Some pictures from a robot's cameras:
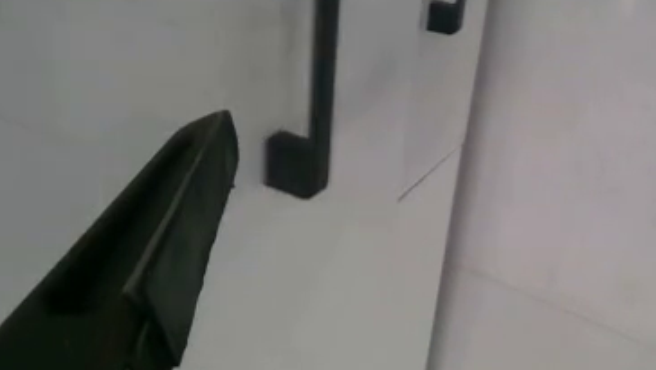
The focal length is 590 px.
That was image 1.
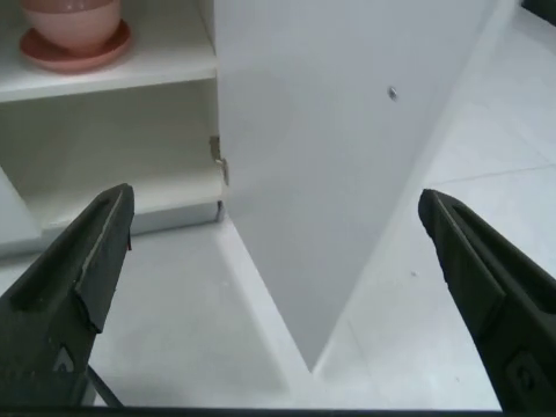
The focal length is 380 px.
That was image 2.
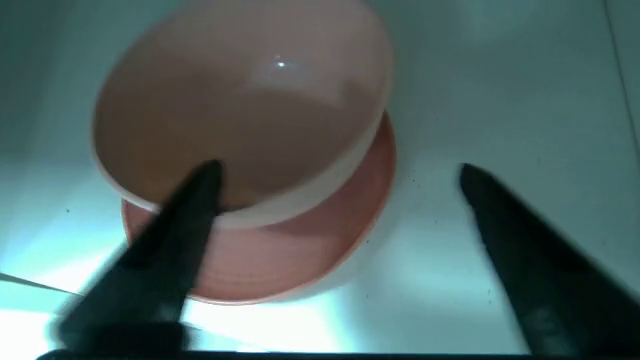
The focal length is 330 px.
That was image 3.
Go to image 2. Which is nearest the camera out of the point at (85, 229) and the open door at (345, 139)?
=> point at (85, 229)
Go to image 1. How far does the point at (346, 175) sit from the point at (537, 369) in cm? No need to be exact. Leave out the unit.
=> 55
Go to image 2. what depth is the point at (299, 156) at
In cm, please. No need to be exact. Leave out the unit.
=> 41
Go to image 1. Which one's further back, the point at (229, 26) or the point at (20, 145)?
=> point at (229, 26)
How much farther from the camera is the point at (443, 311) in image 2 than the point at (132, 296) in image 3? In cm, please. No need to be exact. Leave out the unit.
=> 75
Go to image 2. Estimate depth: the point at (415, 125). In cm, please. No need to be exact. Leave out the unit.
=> 25
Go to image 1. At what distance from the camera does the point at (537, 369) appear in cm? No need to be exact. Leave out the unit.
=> 77
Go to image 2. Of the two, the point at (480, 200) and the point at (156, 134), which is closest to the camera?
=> point at (156, 134)
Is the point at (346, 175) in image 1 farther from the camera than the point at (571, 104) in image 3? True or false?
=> true
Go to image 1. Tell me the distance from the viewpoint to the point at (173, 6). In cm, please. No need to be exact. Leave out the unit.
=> 23
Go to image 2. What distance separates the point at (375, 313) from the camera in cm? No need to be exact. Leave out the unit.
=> 80
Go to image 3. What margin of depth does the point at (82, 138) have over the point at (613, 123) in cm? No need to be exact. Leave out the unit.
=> 7
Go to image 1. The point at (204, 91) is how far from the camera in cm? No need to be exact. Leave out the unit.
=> 25
